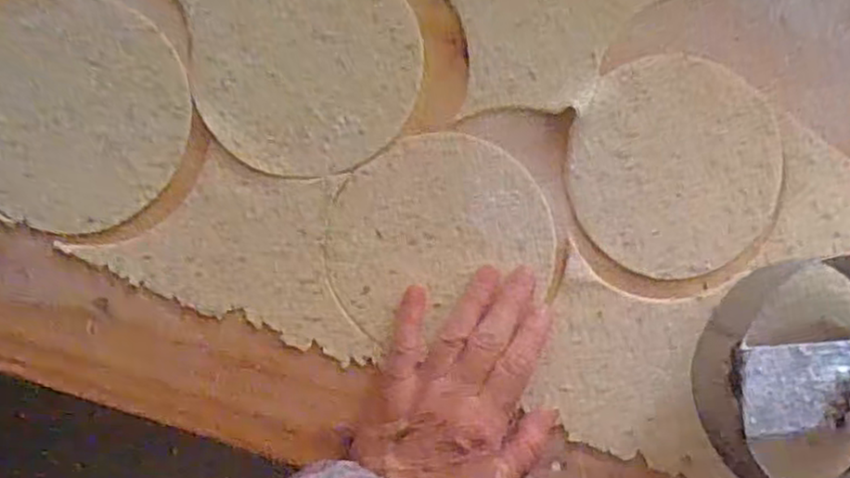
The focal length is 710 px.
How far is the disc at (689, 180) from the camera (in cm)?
44.1
